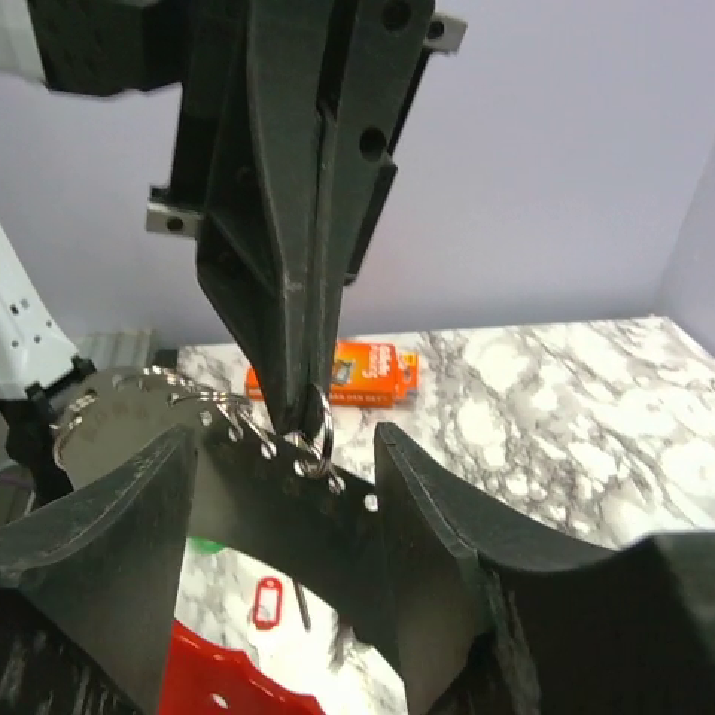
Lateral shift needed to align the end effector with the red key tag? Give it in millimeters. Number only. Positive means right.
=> -26
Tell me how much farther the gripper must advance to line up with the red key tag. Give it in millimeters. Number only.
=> 77
